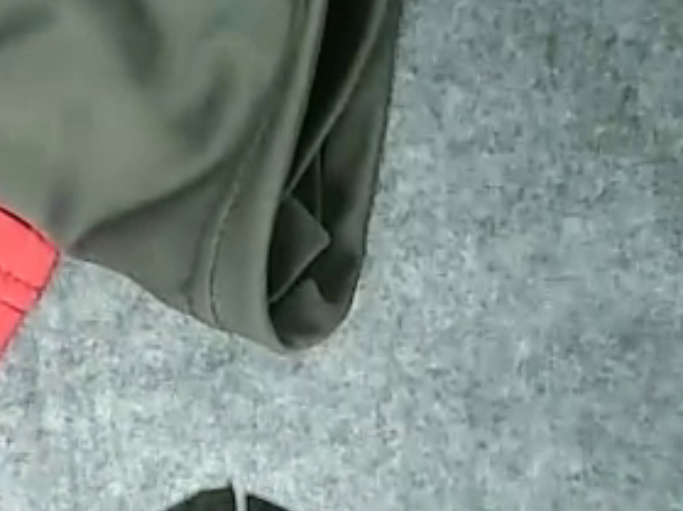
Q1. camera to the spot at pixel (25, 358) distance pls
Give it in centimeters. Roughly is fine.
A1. Approx. 25 cm

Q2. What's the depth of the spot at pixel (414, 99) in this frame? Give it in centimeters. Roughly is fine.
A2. Approx. 24 cm

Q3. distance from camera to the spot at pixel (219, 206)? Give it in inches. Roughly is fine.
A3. Approx. 8 in

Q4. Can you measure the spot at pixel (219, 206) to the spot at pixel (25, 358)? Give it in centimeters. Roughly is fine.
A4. Approx. 7 cm

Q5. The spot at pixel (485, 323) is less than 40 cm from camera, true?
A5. Yes

